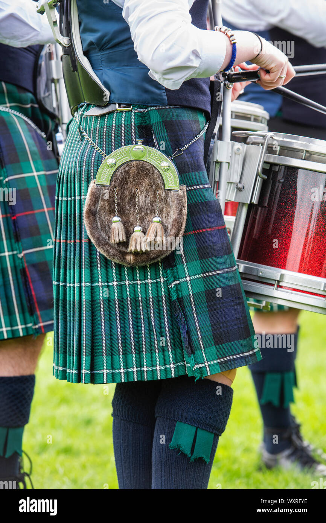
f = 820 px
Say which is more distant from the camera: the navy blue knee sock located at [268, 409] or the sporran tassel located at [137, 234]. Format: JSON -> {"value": "navy blue knee sock"}
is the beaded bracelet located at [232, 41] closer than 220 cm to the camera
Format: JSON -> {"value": true}
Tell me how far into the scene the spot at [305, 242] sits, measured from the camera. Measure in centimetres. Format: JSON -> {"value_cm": 161.6}
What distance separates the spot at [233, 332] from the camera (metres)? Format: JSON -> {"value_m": 1.494}
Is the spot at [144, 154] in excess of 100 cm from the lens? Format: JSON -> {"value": true}
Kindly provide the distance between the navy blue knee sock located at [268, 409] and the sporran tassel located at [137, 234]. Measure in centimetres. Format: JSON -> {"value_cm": 106.6}
